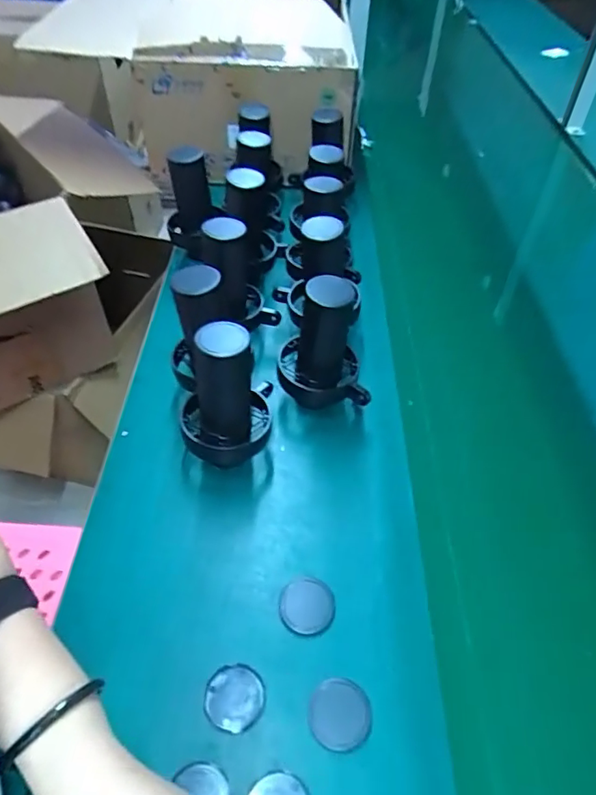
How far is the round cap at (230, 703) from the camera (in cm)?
43.7
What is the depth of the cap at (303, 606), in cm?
48.8
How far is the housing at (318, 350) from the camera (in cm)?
59.3
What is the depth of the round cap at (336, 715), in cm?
42.3
